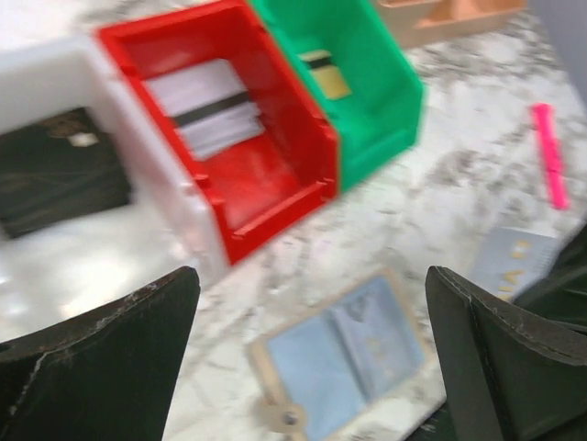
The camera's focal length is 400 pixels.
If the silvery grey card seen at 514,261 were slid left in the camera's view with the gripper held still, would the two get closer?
yes
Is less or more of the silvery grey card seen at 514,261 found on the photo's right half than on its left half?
more
